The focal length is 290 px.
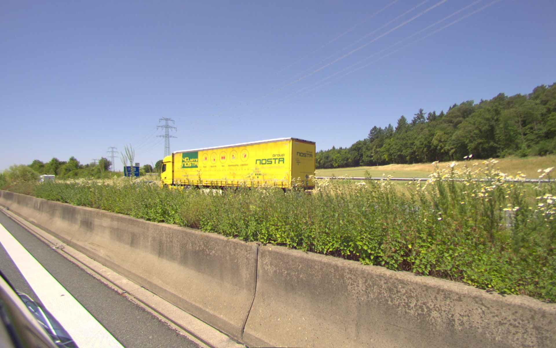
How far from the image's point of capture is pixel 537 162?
6085cm

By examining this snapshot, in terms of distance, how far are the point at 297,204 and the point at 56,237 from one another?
23.6 ft

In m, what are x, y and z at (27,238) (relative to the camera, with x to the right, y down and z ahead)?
(-6.23, 1.61, 7.32)

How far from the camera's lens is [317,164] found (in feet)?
51.7

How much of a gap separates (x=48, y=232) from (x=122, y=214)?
15.1 ft

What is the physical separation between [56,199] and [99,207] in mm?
2865

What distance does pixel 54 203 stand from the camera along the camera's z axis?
8.61 m

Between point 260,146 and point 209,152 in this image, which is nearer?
point 260,146

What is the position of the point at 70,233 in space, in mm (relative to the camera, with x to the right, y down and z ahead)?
(-4793, 1396, 6828)

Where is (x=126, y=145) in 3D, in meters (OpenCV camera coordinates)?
(-3.90, -0.71, 7.64)

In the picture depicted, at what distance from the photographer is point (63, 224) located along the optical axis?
7598 mm

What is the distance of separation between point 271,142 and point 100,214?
12.9m

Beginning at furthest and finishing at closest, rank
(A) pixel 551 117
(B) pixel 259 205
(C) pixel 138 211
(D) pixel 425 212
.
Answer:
1. (A) pixel 551 117
2. (C) pixel 138 211
3. (B) pixel 259 205
4. (D) pixel 425 212

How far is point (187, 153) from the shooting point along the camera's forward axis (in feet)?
80.5

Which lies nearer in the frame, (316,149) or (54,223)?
(54,223)

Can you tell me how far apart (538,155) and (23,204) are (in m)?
99.6

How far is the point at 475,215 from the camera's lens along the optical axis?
97.3 inches

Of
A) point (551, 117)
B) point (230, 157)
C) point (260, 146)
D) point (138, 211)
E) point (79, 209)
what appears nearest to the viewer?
point (138, 211)

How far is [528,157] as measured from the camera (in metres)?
75.7

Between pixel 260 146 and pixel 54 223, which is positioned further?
pixel 260 146

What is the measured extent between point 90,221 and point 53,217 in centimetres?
350

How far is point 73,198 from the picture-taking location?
7.33 m

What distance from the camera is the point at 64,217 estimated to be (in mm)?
7617
